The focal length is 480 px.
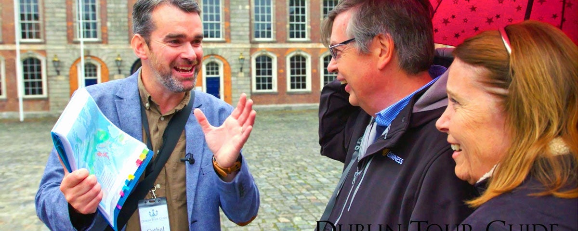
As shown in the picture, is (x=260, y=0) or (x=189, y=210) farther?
(x=260, y=0)

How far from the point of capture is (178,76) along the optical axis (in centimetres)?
257

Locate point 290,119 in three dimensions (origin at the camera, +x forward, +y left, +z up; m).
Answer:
(23.16, -0.08, -0.20)

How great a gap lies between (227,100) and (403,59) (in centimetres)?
2673

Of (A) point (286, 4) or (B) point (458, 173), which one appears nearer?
(B) point (458, 173)

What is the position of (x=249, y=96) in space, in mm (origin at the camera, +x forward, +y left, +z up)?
(28156, 2339, 1120)

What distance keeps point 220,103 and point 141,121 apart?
0.47 m

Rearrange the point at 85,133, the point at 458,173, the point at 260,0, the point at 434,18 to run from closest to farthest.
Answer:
the point at 458,173 → the point at 85,133 → the point at 434,18 → the point at 260,0

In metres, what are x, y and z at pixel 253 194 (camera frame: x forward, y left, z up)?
(2.49, 0.18, -0.41)

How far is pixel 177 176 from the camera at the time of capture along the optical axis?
7.98ft

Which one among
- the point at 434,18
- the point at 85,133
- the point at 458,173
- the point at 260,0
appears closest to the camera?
the point at 458,173

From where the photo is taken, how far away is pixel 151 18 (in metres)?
2.61

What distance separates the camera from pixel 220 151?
7.34 ft

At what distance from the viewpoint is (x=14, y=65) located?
25.5 m

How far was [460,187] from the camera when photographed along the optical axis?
1.63 meters

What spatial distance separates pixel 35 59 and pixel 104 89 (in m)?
26.9

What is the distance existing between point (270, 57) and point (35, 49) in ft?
43.1

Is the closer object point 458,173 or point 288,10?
point 458,173

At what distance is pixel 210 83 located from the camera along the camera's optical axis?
28.4 m

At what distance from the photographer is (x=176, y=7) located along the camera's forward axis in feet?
8.50

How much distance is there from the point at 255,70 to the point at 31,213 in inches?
897

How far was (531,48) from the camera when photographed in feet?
4.38

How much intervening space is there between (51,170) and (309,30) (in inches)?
1110
